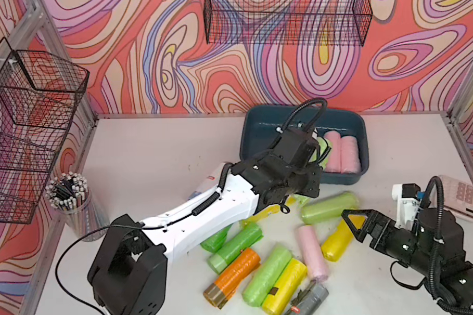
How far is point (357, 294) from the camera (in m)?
0.869
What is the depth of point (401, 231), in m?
0.715
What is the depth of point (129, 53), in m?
1.084
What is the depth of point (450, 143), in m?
1.170
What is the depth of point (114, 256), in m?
0.480
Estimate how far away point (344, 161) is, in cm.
106.1
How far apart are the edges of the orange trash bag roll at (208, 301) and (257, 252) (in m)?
0.151
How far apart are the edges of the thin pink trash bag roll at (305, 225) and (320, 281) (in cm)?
13.7
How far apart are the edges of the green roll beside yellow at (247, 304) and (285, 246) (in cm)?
15.3
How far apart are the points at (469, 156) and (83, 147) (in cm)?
120.2
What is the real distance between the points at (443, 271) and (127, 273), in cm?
48.5
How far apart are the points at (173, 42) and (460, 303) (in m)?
0.901
